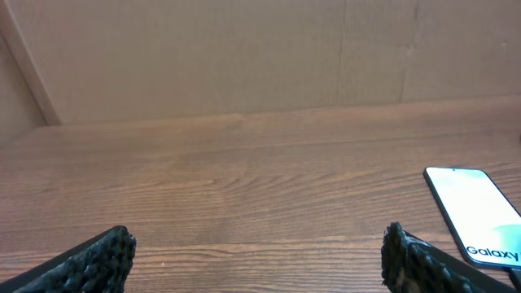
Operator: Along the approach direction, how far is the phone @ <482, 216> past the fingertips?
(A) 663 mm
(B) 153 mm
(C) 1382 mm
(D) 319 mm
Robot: (B) 153 mm
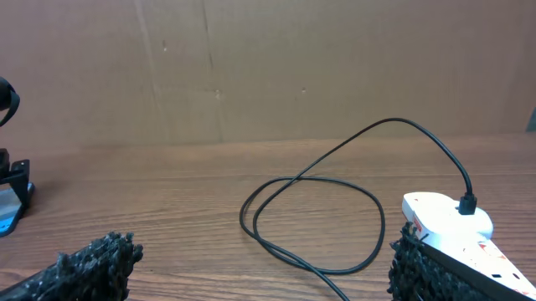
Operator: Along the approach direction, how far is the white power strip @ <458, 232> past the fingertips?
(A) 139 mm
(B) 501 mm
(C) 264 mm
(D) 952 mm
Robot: (A) 139 mm
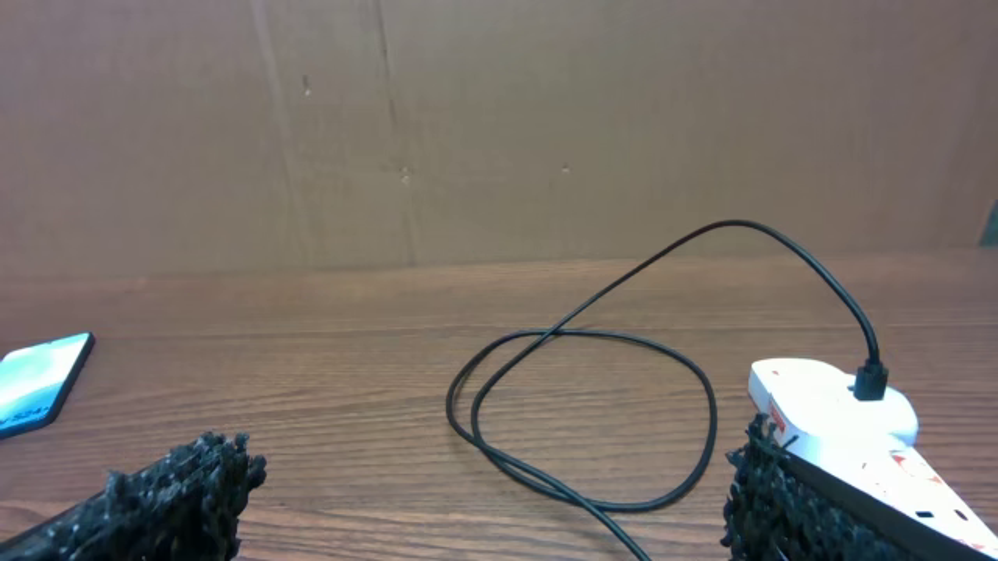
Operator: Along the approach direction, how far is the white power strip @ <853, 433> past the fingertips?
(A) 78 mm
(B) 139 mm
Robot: (B) 139 mm
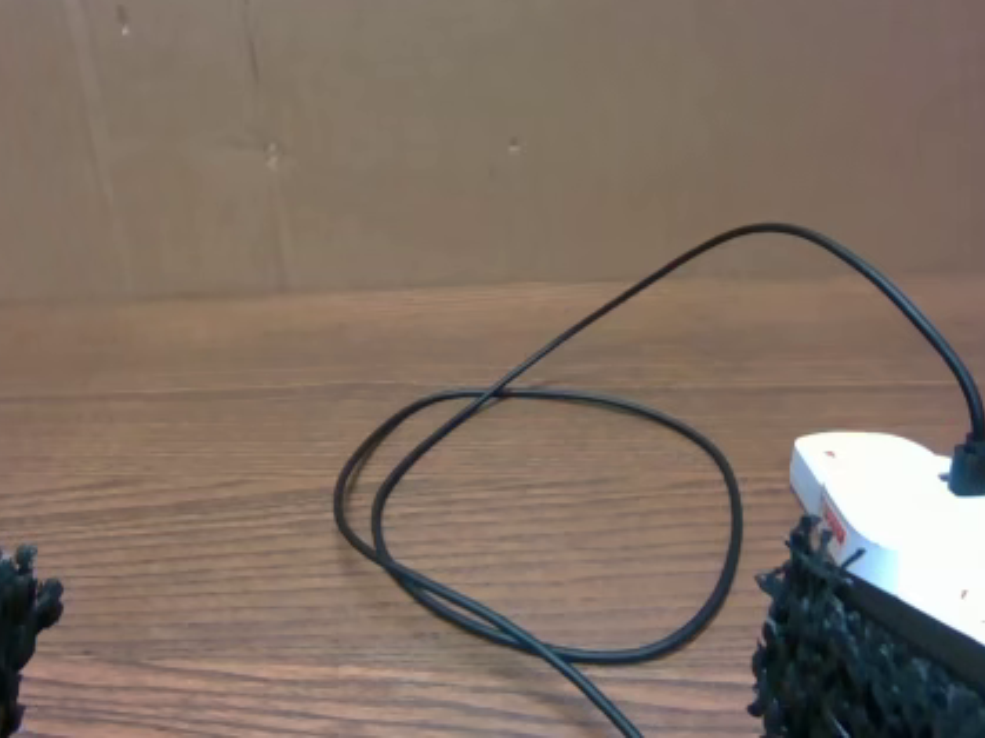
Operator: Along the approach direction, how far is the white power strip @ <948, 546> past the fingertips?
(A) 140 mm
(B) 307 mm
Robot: (A) 140 mm
